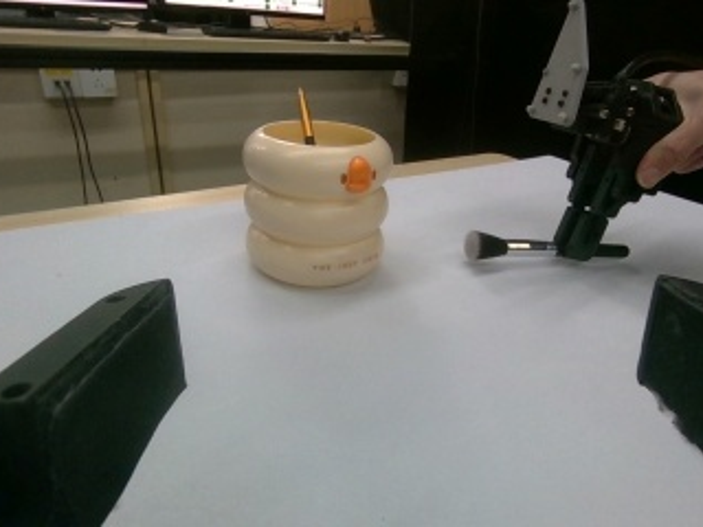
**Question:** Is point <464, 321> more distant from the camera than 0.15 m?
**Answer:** Yes

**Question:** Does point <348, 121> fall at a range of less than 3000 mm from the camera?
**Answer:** Yes

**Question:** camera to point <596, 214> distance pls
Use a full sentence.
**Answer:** From the viewpoint of this photo, point <596, 214> is 36.2 cm away.

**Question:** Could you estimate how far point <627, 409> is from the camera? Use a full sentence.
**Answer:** The z-distance from the camera to point <627, 409> is 24.6 cm.

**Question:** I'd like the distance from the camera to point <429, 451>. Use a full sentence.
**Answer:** The z-distance from the camera to point <429, 451> is 21.6 cm.

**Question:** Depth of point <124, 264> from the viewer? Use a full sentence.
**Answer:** Point <124, 264> is at a depth of 34.9 cm.

